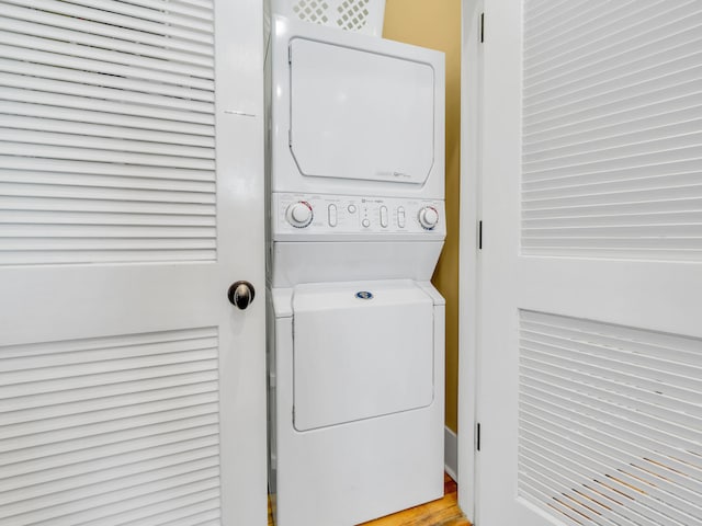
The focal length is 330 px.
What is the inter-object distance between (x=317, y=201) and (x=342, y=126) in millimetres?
273

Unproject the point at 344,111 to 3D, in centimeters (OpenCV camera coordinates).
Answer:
(-2, -52, 112)

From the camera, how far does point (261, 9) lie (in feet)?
2.90

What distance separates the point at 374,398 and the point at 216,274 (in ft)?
2.28

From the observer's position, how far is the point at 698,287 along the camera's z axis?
69cm

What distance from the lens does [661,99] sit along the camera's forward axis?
74 cm

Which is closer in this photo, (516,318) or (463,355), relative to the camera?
(516,318)

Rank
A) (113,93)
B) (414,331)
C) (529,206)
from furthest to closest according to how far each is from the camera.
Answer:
(414,331) > (529,206) > (113,93)

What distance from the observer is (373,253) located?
3.93ft

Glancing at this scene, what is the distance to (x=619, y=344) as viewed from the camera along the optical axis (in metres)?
0.83

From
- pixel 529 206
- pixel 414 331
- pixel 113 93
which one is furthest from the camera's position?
pixel 414 331

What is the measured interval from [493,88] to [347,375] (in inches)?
42.7

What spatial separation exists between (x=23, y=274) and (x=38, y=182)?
0.20 metres

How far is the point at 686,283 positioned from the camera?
708 millimetres

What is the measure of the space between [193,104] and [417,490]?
149 cm

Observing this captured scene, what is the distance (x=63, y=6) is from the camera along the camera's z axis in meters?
0.72

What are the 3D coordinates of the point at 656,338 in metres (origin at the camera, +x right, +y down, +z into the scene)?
(0.71, 0.18, 0.77)

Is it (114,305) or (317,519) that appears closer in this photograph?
(114,305)

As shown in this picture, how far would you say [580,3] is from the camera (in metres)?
0.89

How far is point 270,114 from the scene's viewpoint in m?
1.16

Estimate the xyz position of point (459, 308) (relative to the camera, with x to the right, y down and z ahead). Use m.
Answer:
(0.44, 0.18, 1.33)

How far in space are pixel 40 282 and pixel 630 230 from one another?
4.53 ft

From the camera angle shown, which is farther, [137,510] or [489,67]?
[489,67]
